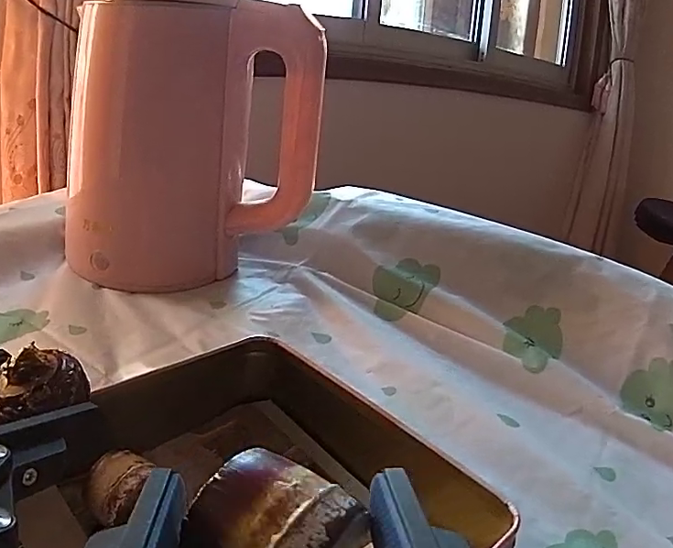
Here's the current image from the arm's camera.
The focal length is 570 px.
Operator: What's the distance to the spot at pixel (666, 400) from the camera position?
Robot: ~31.0 cm.
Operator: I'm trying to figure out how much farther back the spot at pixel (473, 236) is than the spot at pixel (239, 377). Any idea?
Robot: ~14.4 cm.
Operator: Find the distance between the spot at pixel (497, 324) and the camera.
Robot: ~35.1 cm.
